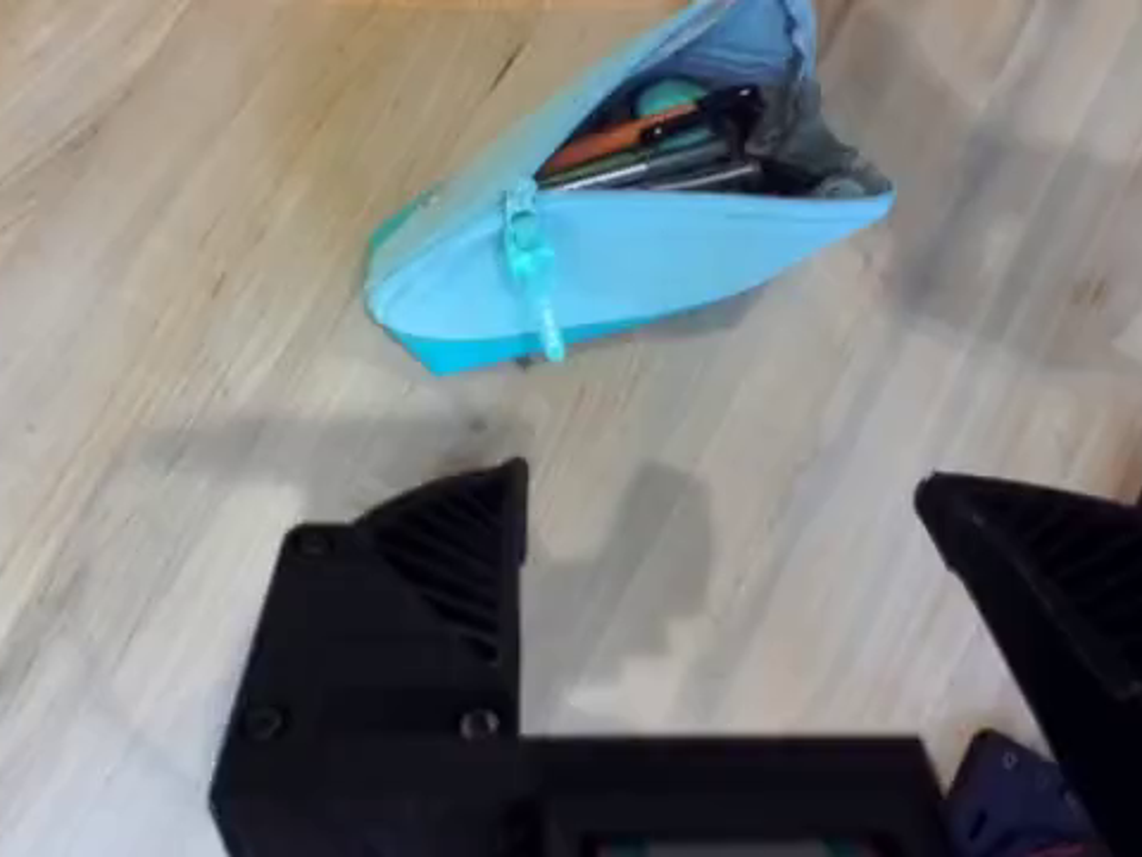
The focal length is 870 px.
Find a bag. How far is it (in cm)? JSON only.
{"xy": [517, 270], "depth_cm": 34.2}
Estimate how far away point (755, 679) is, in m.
0.42
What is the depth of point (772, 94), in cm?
41.2
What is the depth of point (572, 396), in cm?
42.2
